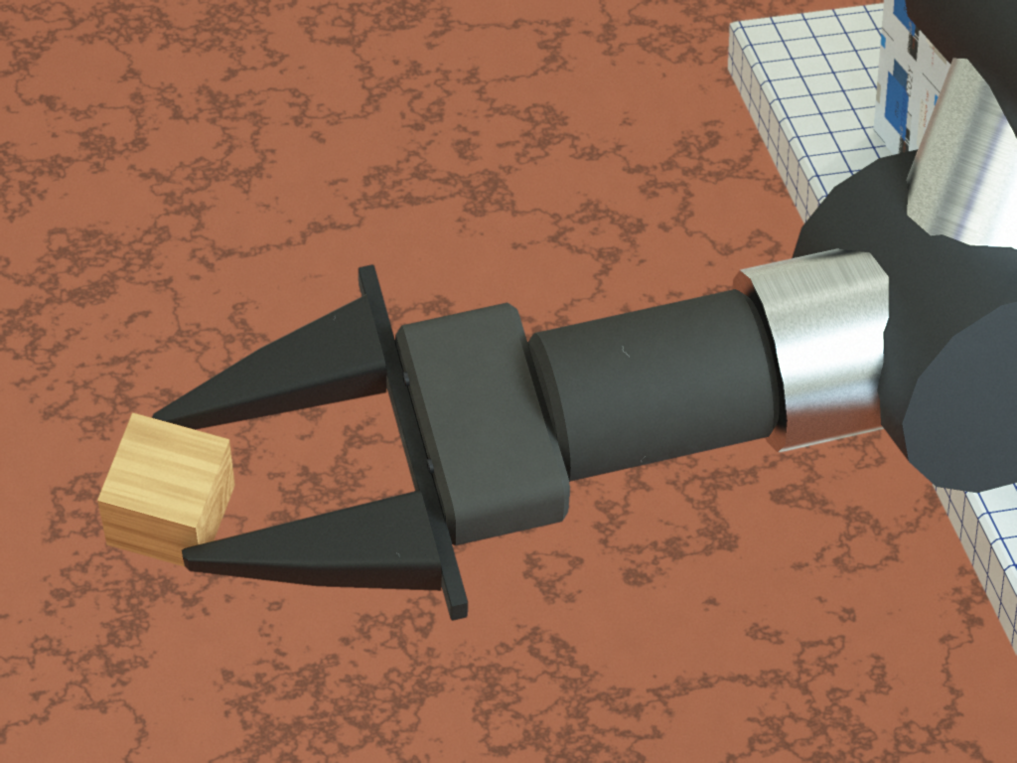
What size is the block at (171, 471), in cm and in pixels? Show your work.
Real size ~ 4.6 cm
Opposite edges: (148, 555), (184, 427)
Size in pixels = sqrt((184 - 148)**2 + (555 - 427)**2) = 133 px
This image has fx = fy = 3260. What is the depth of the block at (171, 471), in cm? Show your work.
Depth = focal length * real size / size in pixels = 3260 * 4.6 / 133 = 112.8 cm
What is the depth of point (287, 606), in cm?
250.5
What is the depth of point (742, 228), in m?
2.881
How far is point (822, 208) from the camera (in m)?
1.135
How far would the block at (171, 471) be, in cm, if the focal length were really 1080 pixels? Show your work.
Depth = focal length * real size / size in pixels = 1080 * 4.6 / 133 = 37.4 cm
